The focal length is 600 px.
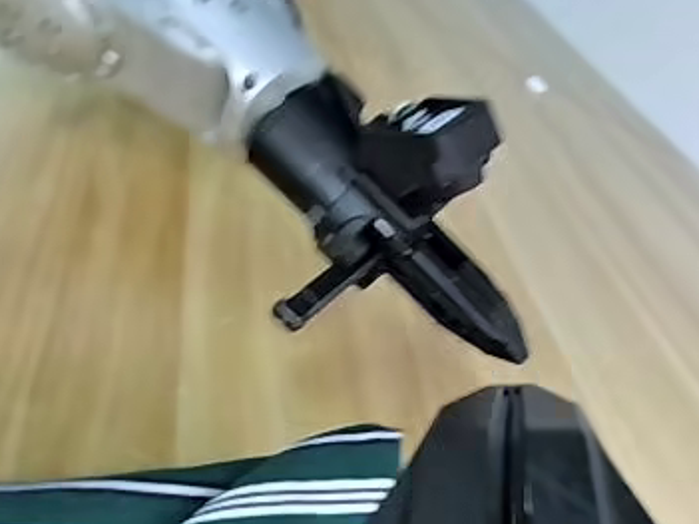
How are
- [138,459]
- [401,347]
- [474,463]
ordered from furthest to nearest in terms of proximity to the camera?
[401,347] → [138,459] → [474,463]

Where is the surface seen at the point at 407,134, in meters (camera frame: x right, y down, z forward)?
(0.023, -0.049, 0.245)

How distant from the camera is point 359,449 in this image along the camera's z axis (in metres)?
0.245

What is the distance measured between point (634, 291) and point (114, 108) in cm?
40.2

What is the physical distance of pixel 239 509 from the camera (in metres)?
0.213

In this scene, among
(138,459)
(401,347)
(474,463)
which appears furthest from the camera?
(401,347)

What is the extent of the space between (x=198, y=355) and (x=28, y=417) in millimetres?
66

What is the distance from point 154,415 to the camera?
0.243 metres

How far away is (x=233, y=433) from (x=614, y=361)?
28.4 centimetres

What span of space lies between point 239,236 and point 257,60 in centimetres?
11.2

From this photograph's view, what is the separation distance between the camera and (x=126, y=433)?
23.4 cm

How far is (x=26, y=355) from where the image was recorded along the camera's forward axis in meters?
0.251

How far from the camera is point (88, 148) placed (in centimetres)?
37.5

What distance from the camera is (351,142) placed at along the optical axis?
275 mm

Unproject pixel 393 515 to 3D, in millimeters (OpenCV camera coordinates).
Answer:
(5, 28, 64)

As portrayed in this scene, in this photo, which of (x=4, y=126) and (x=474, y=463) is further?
(x=4, y=126)

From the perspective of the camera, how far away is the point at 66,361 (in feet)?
0.834

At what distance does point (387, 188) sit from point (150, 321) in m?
0.119

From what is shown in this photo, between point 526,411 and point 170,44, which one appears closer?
point 526,411

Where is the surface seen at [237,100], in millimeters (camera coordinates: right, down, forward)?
(-43, -64, 274)

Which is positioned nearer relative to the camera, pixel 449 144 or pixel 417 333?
pixel 449 144

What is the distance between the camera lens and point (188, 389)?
259 millimetres

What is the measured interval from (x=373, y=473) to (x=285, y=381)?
63 millimetres
